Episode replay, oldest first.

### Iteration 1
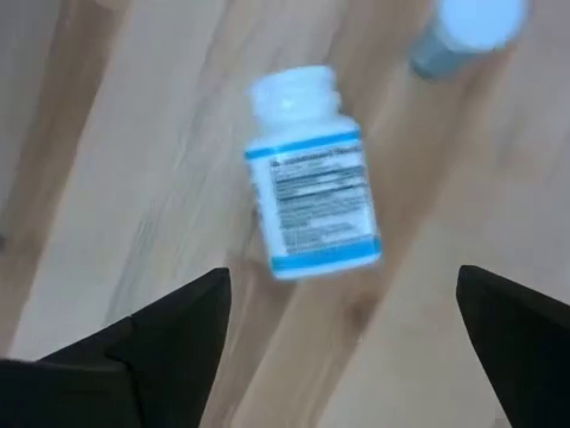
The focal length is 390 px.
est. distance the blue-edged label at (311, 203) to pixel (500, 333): 8.8 cm.
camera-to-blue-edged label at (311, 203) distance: 15.6 cm.
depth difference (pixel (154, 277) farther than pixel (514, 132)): 3.2 cm.

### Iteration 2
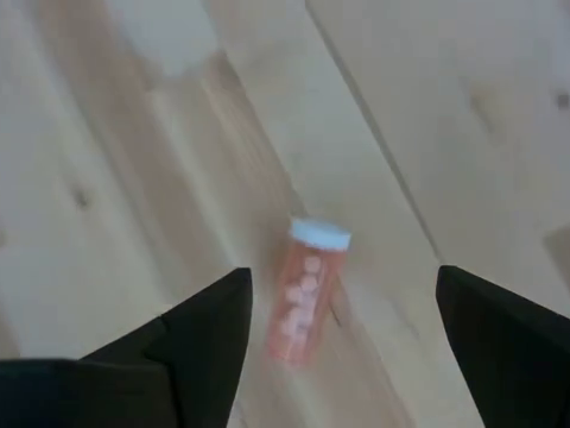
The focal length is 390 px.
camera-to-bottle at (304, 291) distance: 18.5 cm.
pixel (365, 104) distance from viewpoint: 17.7 cm.
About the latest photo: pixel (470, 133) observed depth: 16.7 cm.
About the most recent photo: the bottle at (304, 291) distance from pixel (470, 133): 10.5 cm.
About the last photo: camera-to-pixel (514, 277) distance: 16.5 cm.
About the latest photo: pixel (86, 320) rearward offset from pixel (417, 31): 4.0 cm.
